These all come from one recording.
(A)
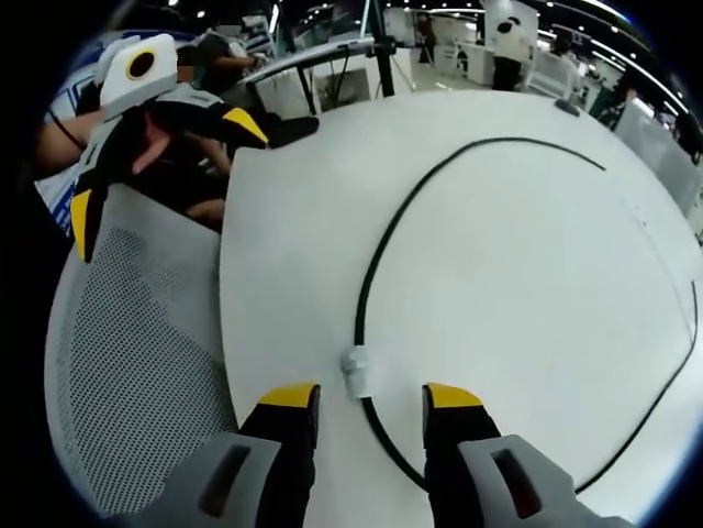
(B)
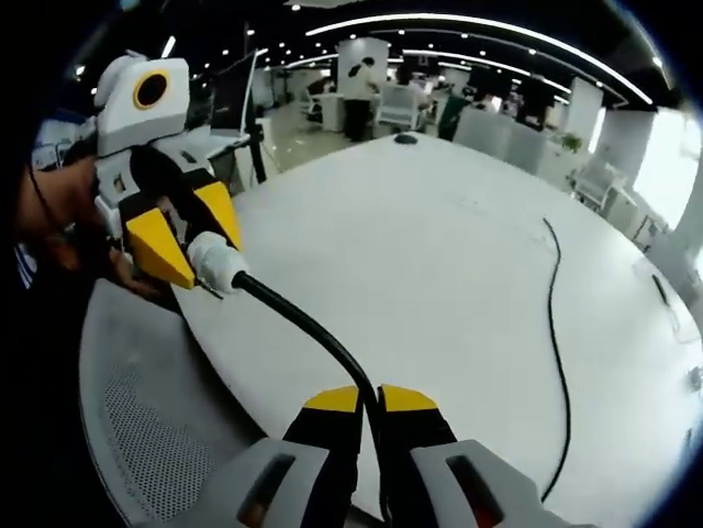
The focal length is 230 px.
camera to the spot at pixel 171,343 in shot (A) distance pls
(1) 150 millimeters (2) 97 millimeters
1
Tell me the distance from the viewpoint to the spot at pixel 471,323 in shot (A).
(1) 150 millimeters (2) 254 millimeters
1
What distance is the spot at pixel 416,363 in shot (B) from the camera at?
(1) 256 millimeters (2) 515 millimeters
1
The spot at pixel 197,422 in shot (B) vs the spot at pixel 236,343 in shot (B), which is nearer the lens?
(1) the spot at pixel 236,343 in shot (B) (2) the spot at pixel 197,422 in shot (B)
2
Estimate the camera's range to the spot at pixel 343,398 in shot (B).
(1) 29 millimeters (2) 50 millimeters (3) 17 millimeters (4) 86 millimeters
4
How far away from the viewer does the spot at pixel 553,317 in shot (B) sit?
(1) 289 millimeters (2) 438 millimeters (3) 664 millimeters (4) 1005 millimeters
1
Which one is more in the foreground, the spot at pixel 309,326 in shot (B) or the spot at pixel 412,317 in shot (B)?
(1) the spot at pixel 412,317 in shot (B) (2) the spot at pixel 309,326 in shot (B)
2
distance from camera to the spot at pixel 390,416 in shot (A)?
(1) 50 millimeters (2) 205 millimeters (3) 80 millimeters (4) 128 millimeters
4
